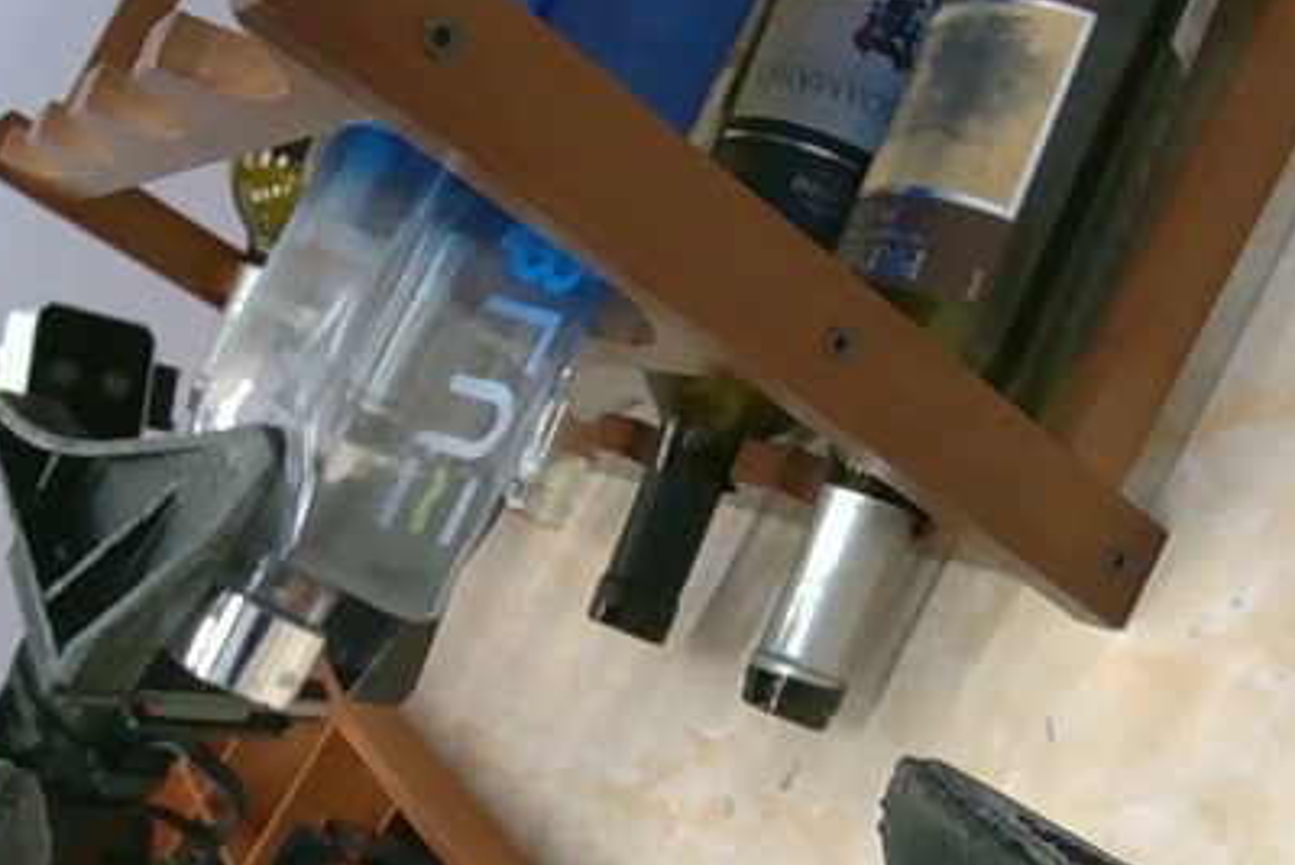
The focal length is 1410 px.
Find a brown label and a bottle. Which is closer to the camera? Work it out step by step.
Brown label: at (1011, 27), depth ≈ 37.8 cm
Bottle: at (810, 98), depth ≈ 45.5 cm
Comparison: 37.8 < 45.5
Closer: brown label
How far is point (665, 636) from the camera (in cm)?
49.4
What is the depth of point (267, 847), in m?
0.609
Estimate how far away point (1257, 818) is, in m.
0.315
